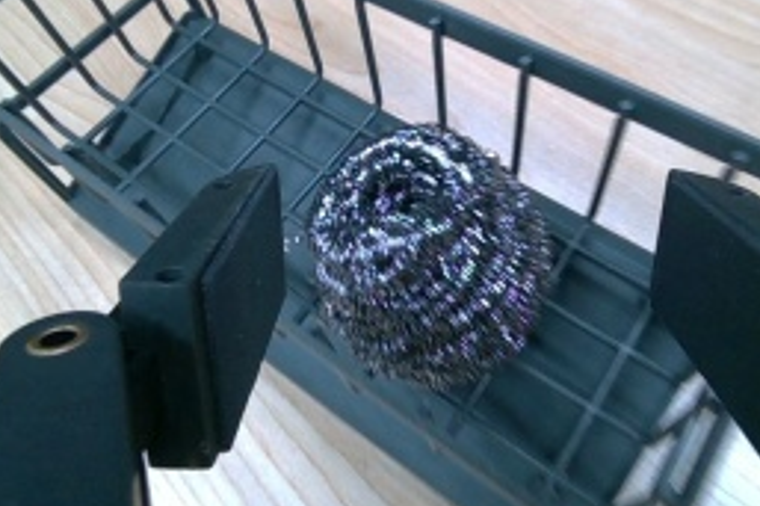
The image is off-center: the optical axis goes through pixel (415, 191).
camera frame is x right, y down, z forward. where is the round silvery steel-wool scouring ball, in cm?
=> 0.2, 0.9, 13.8
